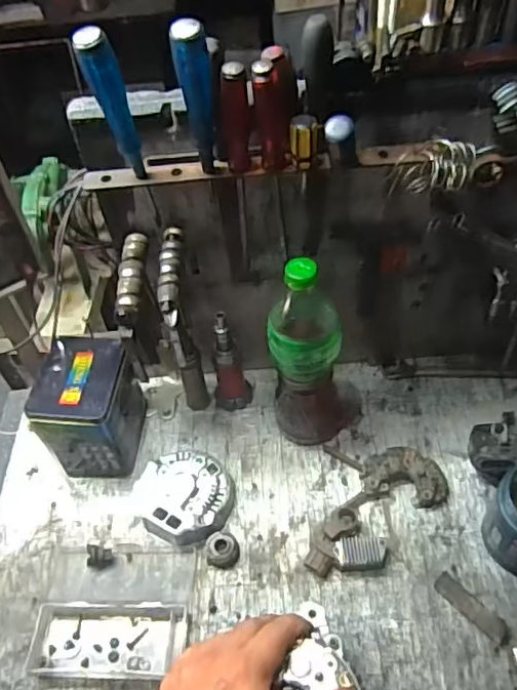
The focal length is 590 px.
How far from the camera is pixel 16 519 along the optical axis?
724mm

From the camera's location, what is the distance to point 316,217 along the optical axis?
0.642 metres

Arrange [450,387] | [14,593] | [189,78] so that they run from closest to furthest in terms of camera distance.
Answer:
1. [189,78]
2. [14,593]
3. [450,387]

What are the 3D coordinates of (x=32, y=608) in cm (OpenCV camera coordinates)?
(-25.2, 29.3, 65.0)

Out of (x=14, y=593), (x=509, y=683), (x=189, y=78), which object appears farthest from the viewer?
(x=14, y=593)

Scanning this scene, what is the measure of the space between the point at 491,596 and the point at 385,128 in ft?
1.591

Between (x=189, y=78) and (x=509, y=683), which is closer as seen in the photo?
(x=189, y=78)

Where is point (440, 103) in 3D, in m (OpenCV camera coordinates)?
(0.167, -0.222, 0.554)

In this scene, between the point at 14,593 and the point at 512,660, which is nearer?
the point at 512,660

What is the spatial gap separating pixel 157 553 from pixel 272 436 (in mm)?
203

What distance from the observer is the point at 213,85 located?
49.3cm

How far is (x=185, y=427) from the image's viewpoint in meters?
0.793

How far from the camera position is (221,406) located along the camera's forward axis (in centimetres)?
80.5

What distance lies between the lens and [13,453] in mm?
794

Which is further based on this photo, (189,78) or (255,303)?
(255,303)

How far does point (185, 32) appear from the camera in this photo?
1.461 feet

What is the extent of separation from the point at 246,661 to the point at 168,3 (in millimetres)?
2637

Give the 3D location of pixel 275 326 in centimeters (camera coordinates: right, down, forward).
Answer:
(1.8, -1.9, 62.2)

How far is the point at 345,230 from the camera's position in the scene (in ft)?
2.139

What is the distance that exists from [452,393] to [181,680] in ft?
1.696

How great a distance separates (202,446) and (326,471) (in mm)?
164

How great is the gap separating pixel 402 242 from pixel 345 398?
0.780 ft

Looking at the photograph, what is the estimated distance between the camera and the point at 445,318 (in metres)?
0.777
